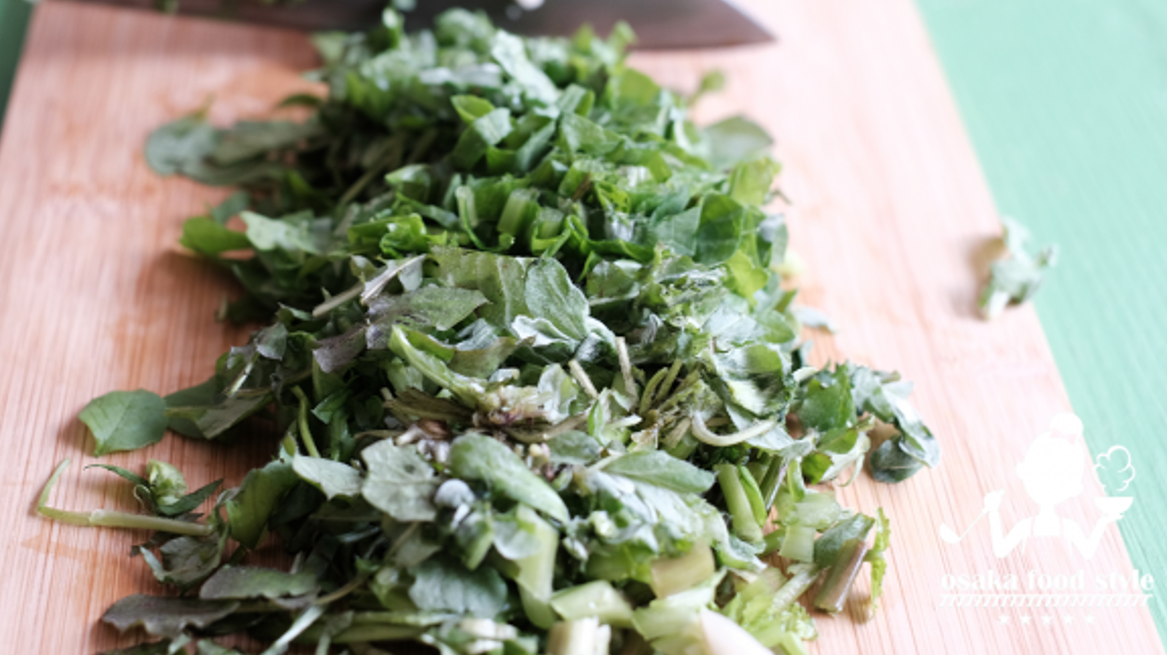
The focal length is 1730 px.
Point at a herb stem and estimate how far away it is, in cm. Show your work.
Position in the image: (112, 516)
Endpoints: (39, 499), (212, 534)
Span in the image = √((212 − 39)² + (534 − 499)²) = 177 px
Physical span ≈ 3.2 cm
Depth = focal length × physical span ÷ span in the image = 1730 × 3.2 ÷ 177 = 31.3 cm
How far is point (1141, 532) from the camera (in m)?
0.335
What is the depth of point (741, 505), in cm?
30.5
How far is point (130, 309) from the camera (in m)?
0.352
